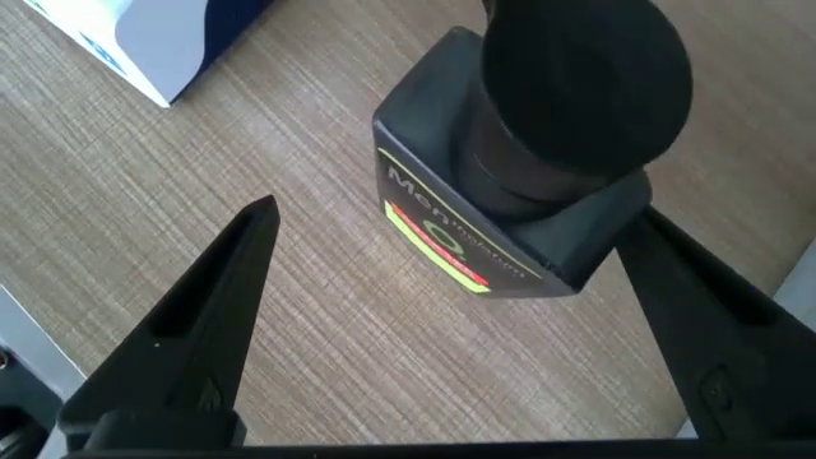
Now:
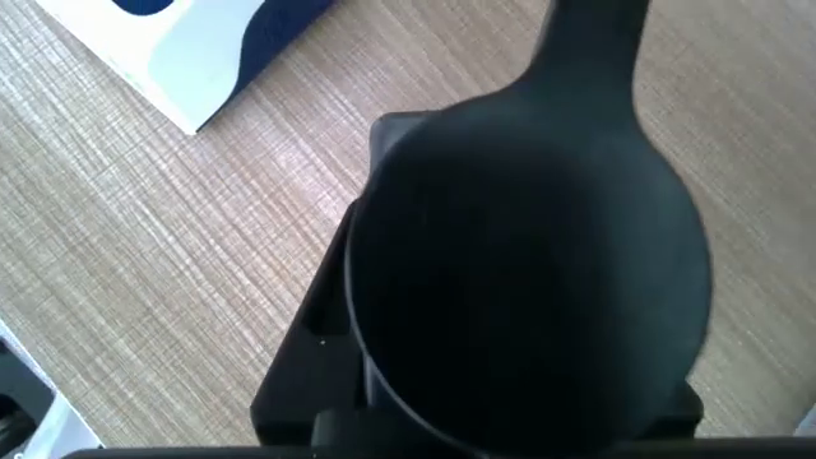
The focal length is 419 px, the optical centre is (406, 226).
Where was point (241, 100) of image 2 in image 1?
[210, 74]
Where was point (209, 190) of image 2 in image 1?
[185, 158]
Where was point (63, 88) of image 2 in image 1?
[48, 75]
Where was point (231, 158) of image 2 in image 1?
[204, 128]
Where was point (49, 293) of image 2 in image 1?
[43, 258]
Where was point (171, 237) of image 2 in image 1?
[152, 202]
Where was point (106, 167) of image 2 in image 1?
[90, 143]
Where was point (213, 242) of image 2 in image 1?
[191, 204]
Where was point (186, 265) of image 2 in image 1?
[167, 226]
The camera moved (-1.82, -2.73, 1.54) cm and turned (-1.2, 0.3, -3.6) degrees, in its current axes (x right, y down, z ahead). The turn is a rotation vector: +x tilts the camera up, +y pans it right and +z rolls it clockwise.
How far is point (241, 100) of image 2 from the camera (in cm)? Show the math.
Match in image 1: (210, 74)
Lens distortion: small
Without the rotation = (210, 74) rotated by (1.2, -0.3, 3.6) degrees = (216, 51)
Parallax in y = 51 − 100 = -49 px
Pixels from centre = 51 − 226 = -175 px
Depth = (focal length × move down − pixels from centre × move ahead) ÷ parallax = (419 × (-2.73) − (-175) × 1.54) ÷ (-49) = (-1143.87 − (-269.5)) ÷ (-49) = -874.37 ÷ (-49) = 17.8 cm
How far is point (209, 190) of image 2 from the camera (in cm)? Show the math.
Match in image 1: (185, 158)
Lens distortion: small
Without the rotation = (185, 158) rotated by (1.2, -0.3, 3.6) degrees = (186, 135)
Parallax in y = 135 − 190 = -55 px
Pixels from centre = 135 − 226 = -91 px
Depth = (focal length × move down − pixels from centre × move ahead) ÷ parallax = (419 × (-2.73) − (-91) × 1.54) ÷ (-55) = (-1143.87 − (-140.14)) ÷ (-55) = -1003.73 ÷ (-55) = 18.2 cm
